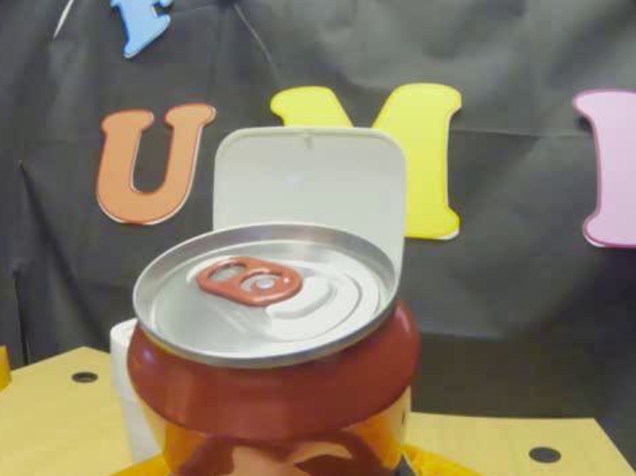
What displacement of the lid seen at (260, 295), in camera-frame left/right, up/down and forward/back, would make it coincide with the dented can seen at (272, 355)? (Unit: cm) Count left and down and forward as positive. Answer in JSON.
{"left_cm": -0.3, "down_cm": 1.1, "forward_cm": -1.3}

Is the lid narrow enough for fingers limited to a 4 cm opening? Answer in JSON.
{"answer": false}

